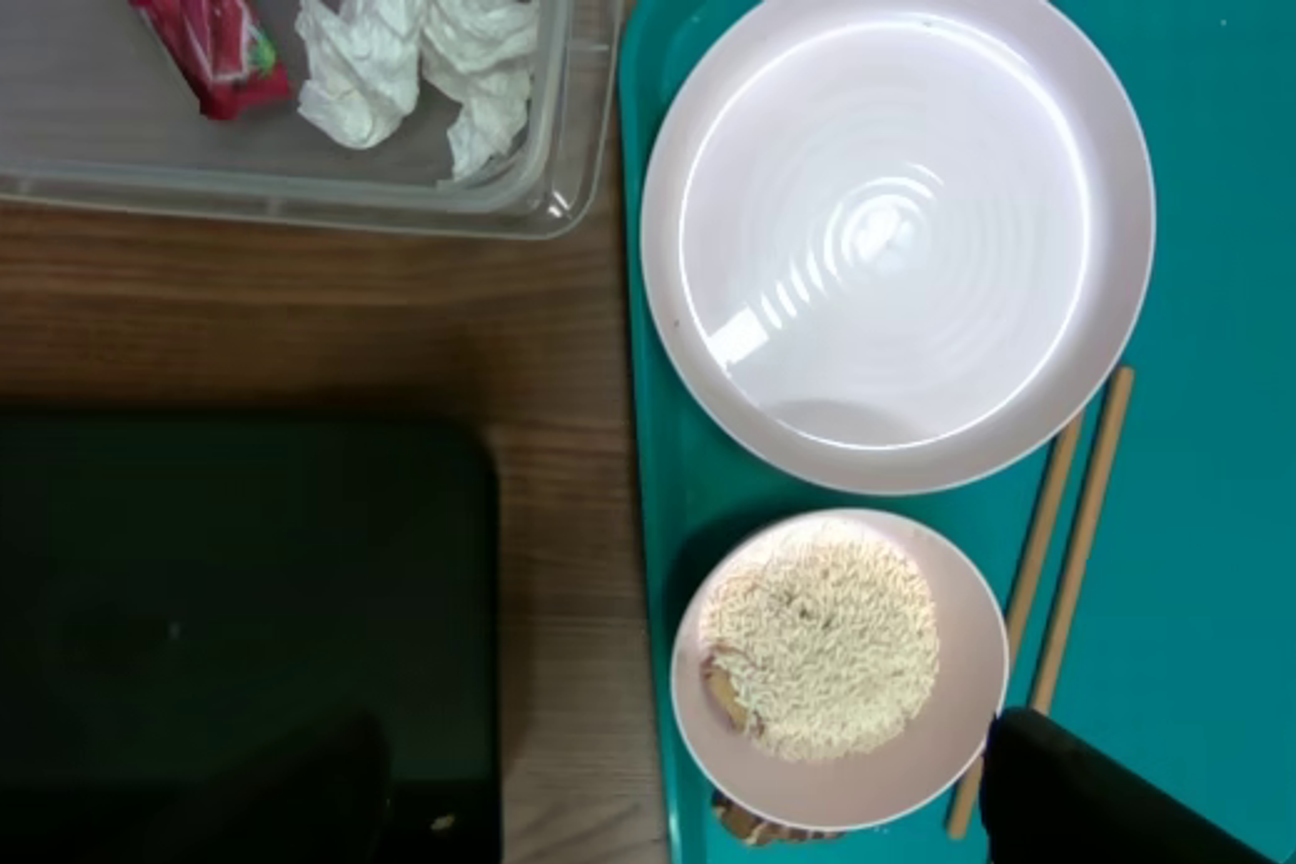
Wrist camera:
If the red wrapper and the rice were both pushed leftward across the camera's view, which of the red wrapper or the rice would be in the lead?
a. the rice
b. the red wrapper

b.

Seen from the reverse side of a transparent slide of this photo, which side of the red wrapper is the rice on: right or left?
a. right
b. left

b.

